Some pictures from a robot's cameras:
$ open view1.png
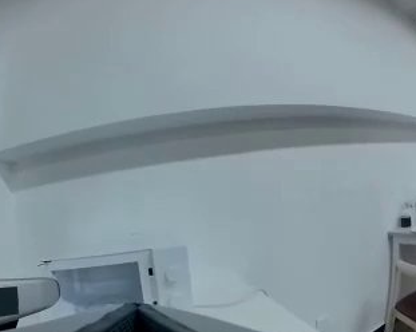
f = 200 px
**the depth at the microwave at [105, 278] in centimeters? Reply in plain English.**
Along the camera's viewing axis, the microwave at [105, 278] is 59.8 centimeters out.

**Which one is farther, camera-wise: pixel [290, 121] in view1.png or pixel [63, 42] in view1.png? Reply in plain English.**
Comparing pixel [63, 42] in view1.png and pixel [290, 121] in view1.png, the more distant object is pixel [290, 121] in view1.png.

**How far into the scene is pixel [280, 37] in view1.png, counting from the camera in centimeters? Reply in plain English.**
The distance from the camera to pixel [280, 37] in view1.png is 102.6 centimeters.

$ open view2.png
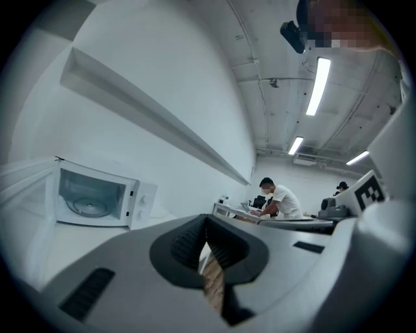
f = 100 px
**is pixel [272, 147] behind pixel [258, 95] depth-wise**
Yes.

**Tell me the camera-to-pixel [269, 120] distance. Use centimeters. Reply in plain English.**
The distance between the lens and pixel [269, 120] is 234.8 centimeters.

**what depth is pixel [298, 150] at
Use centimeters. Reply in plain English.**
Looking through the camera, pixel [298, 150] is about 300.4 centimeters away.

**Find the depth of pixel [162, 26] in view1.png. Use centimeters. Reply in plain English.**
The distance from the camera to pixel [162, 26] in view1.png is 86.5 centimeters.

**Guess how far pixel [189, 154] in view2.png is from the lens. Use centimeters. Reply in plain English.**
The camera sees pixel [189, 154] in view2.png at a depth of 105.1 centimeters.

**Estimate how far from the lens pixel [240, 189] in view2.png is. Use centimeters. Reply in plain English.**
The depth of pixel [240, 189] in view2.png is 330.1 centimeters.

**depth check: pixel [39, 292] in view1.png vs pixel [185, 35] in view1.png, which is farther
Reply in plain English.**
Between pixel [39, 292] in view1.png and pixel [185, 35] in view1.png, the more distant from the lens is pixel [185, 35] in view1.png.

